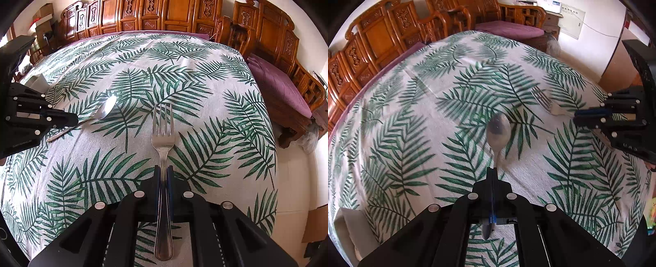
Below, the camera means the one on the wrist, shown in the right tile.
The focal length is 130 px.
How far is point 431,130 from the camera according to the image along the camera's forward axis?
0.529ft

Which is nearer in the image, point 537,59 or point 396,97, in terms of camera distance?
point 396,97

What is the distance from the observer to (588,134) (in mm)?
150

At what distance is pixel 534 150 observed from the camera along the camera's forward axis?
144mm

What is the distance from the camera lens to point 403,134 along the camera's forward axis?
6.34 inches

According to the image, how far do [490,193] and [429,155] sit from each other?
0.334 feet

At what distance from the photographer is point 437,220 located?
0.182ft

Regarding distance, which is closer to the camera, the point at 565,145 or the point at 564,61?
the point at 565,145

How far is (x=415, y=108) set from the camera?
0.183 metres

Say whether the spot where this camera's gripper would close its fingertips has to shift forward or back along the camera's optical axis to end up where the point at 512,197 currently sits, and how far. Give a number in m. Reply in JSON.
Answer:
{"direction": "back", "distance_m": 0.056}

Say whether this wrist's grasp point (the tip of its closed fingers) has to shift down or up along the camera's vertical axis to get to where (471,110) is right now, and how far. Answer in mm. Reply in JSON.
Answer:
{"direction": "up", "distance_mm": 77}

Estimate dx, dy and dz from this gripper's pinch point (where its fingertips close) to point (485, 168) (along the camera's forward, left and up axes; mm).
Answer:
(7, 7, 3)

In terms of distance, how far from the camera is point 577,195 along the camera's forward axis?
11.5 cm

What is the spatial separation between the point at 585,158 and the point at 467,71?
0.249 m

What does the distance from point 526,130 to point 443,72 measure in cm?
20.5

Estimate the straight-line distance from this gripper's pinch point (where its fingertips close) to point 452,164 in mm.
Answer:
47

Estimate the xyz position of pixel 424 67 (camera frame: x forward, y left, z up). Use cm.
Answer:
(24.5, 16.9, 17.9)

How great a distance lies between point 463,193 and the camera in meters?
0.125

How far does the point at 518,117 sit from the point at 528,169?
71mm

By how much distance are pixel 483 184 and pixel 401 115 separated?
19.0 cm

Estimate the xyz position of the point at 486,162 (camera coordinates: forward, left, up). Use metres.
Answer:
(0.140, 0.006, -0.025)

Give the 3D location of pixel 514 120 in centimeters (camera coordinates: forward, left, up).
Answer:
(16.3, -3.1, 2.5)

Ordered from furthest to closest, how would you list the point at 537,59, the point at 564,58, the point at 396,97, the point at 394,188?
the point at 564,58 → the point at 537,59 → the point at 396,97 → the point at 394,188

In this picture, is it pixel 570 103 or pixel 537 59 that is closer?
pixel 570 103

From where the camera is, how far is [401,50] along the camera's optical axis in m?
0.595

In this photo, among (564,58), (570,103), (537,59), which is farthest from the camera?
(564,58)

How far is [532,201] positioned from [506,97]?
14.7 cm
